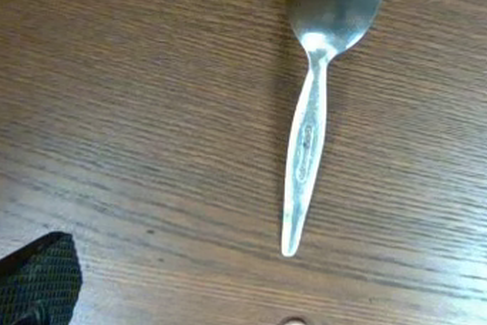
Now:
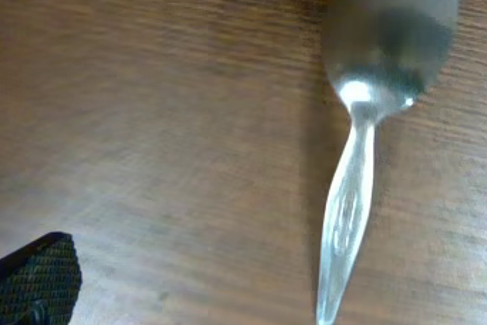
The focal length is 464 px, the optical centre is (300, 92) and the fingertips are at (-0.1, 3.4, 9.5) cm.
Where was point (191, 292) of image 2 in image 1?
[174, 228]
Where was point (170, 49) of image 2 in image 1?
[167, 8]
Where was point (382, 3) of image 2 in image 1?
out of view
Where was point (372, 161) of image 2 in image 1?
[325, 95]
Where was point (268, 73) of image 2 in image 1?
[245, 29]
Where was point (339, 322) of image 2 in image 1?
[301, 251]
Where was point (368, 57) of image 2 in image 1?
[322, 11]
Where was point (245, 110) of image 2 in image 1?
[226, 60]
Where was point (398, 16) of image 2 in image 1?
out of view
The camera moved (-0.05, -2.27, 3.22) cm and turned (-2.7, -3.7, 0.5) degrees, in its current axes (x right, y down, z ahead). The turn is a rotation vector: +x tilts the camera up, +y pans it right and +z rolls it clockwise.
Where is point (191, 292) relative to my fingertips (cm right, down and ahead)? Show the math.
Match in image 1: (174, 228)
Lens distortion: small
Corrected for the turn = (174, 228) rotated by (2.7, 3.7, -0.5) degrees = (208, 204)
Parallax in y = 204 − 292 = -88 px
Pixels from centre = 204 − 92 = 112 px
Depth = (focal length × move down − pixels from centre × move ahead) ÷ parallax = (464 × (-2.27) − 112 × 3.22) ÷ (-88) = (-1053.28 − 360.64) ÷ (-88) = -1413.92 ÷ (-88) = 16.1 cm
Right of the camera = (x − centre x) × depth ÷ focal length = (191 − 300) × 16.1 ÷ 464 = -3.8 cm
Down from the camera = (y − centre y) × depth ÷ focal length = (292 − 92) × 16.1 ÷ 464 = 6.9 cm
From the fingertips = (right, down, depth) − fingertips = (-3.8, 6.9, 16.1) − (-0.1, 3.4, 9.5) = (-3.7, 3.5, 6.6) cm
Between the fingers? no
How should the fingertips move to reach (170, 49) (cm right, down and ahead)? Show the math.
Match in image 1: (167, 8)
Lens distortion: small
Corrected for the turn = (167, 8) rotated by (2.7, 3.7, -0.5) degrees = (197, -12)
Parallax in y = -12 − 49 = -61 px
Pixels from centre = -12 − 92 = -104 px
Depth = (focal length × move down − pixels from centre × move ahead) ÷ parallax = (464 × (-2.27) − (-104) × 3.22) ÷ (-61) = (-1053.28 − (-334.88)) ÷ (-61) = -718.4 ÷ (-61) = 11.8 cm
Right of the camera = (x − centre x) × depth ÷ focal length = (170 − 300) × 11.8 ÷ 464 = -3.3 cm
Down from the camera = (y − centre y) × depth ÷ focal length = (49 − 92) × 11.8 ÷ 464 = -1.1 cm
From the fingertips = (right, down, depth) − fingertips = (-3.3, -1.1, 11.8) − (-0.1, 3.4, 9.5) = (-3.2, -4.5, 2.3) cm
Between the fingers? no
